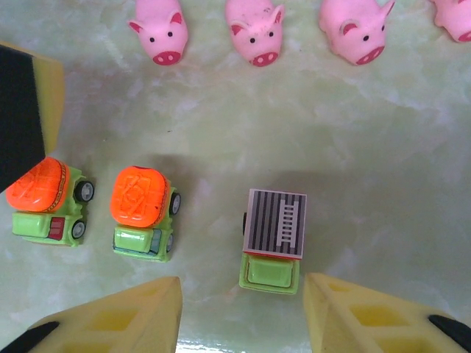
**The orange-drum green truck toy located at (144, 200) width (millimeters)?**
34

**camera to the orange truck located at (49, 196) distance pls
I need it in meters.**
0.146

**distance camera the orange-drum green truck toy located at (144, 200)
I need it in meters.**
0.136

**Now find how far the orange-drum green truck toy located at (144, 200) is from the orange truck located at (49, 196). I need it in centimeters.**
5.3

